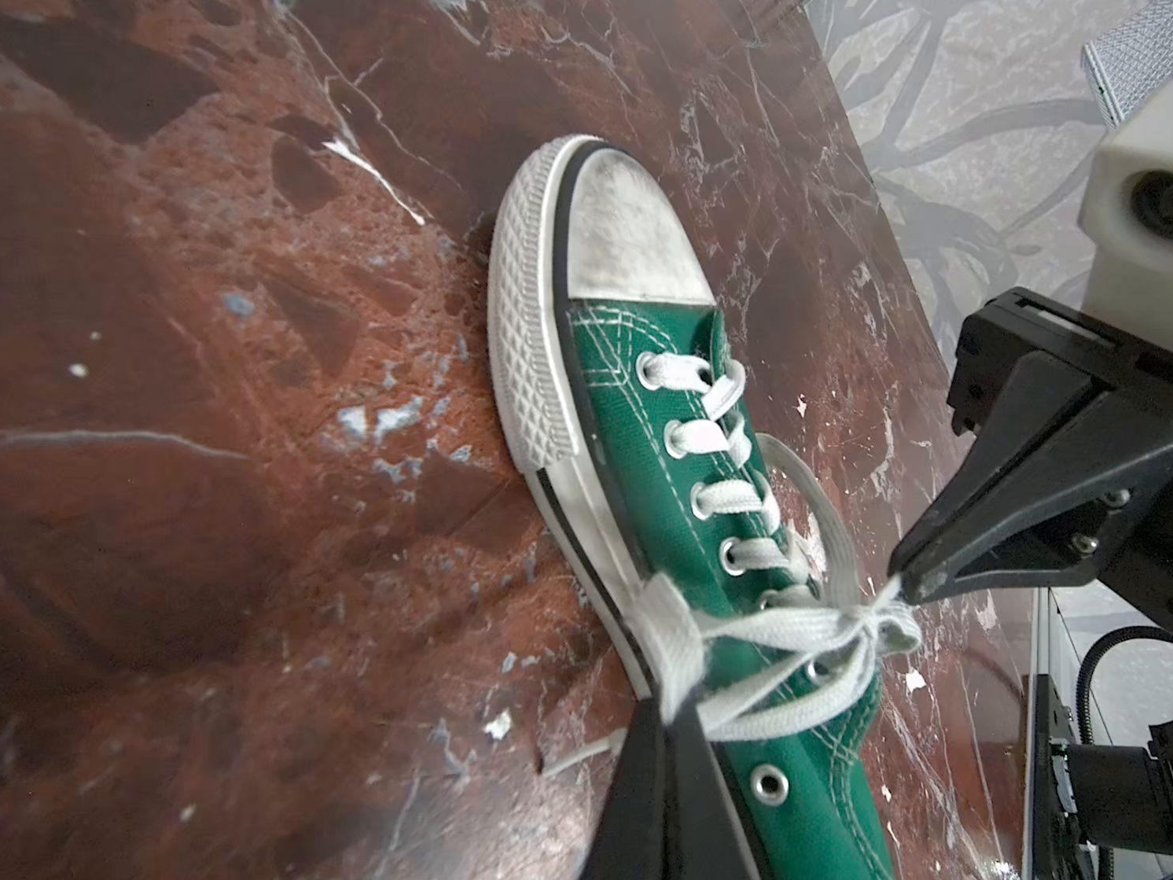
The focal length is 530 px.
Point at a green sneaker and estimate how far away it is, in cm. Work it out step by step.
Location: (639, 455)
Endpoints: (505, 198), (882, 832)
Size in the image = sqrt((882 - 505)**2 + (832 - 198)**2) = 738 px
True size ~ 19.4 cm
Distance = focal length * true size / size in the image = 530 * 19.4 / 738 = 13.9 cm
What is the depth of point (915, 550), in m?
0.153
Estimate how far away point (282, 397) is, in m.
0.110
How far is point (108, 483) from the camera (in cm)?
8.8
